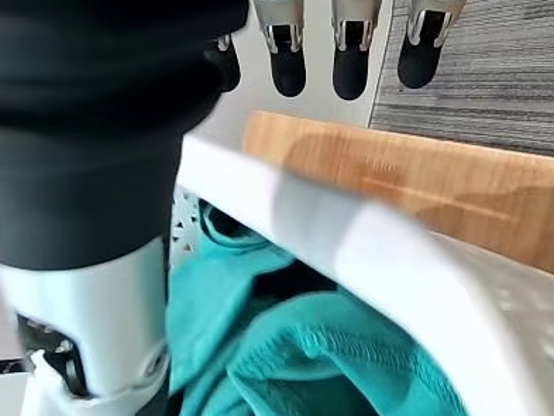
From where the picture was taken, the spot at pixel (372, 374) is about 0.129 metres away.
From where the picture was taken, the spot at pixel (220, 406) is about 0.183 metres away.
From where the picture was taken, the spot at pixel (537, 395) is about 0.060 metres away.
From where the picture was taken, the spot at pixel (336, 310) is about 0.133 metres away.
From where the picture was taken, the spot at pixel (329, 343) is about 0.129 metres away.
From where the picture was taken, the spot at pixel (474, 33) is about 0.666 metres away.
